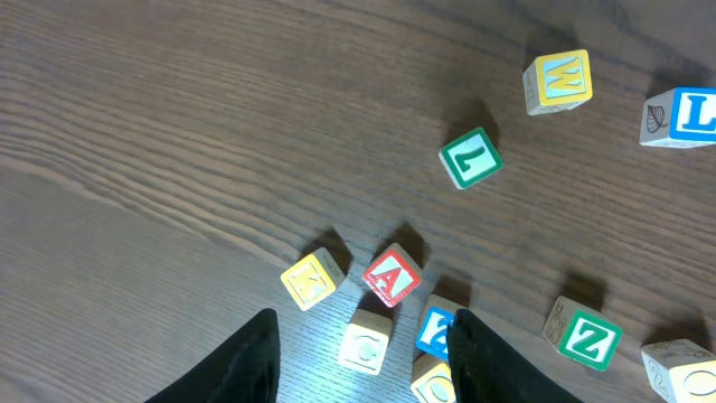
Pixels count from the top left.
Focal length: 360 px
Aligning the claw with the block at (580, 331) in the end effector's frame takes 13.5 cm right and 9.6 cm down.
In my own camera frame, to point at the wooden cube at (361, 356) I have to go down.
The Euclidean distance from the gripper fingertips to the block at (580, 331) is 19.0 cm.
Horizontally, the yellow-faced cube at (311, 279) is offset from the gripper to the left.
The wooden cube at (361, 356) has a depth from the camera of 24.5 cm.
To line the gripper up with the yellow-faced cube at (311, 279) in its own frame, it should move 3.3 cm left and 8.5 cm down.
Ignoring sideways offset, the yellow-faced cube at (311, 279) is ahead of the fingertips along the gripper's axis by 13.0 cm.
